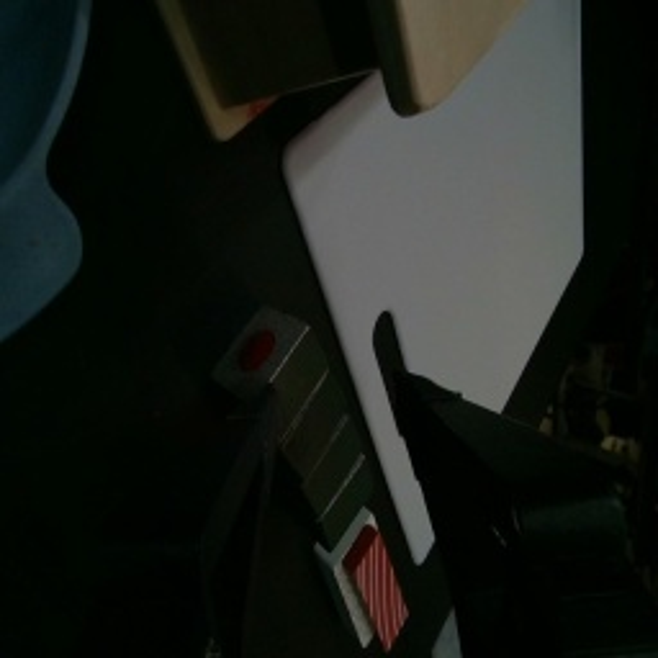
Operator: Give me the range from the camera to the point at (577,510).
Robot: 72 mm.
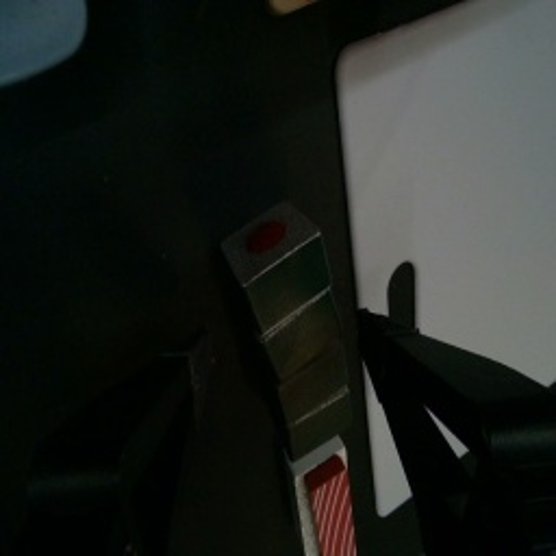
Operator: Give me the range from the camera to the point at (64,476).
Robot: 68 mm.
